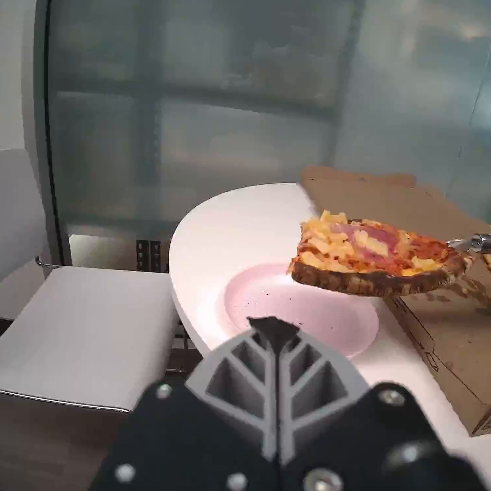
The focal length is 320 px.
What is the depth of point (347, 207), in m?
0.80
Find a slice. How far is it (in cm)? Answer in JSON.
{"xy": [354, 257], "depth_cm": 26.6}
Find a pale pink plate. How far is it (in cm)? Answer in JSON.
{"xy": [343, 320], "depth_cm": 38.6}
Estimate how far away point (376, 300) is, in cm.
44.2
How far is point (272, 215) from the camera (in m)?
0.68
